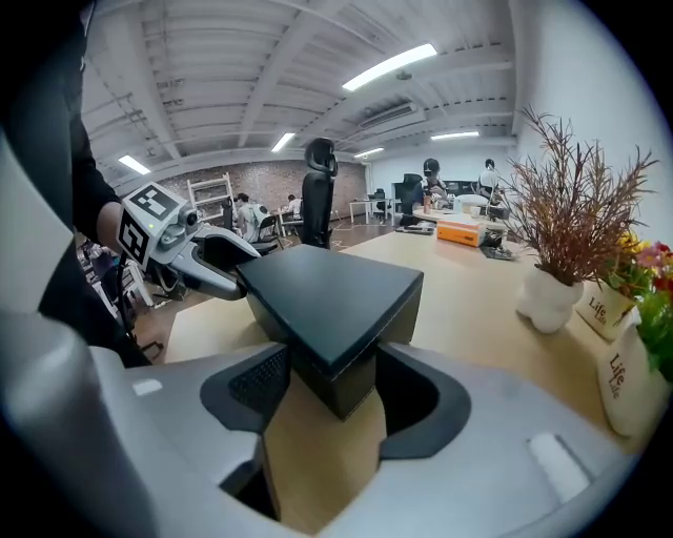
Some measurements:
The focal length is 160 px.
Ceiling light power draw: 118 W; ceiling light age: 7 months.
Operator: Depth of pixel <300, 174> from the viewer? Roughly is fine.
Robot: Depth: 4.9 m.
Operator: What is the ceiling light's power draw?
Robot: The ceiling light's power draw is 118 W.
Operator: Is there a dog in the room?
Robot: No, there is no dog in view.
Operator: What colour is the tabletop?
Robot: The tabletop is light tan.
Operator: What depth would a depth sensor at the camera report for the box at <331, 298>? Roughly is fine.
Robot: That's 0.1 m.
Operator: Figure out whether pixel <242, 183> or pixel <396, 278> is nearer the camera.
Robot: Pixel <396, 278>, by the look of it.
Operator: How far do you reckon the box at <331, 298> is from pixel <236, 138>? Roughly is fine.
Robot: My estimate is 5.1 m.
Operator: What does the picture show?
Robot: A gripper's jaws are around a dark box on a light wooden table in an open office, with another gripper on the left and potted plants on the right.
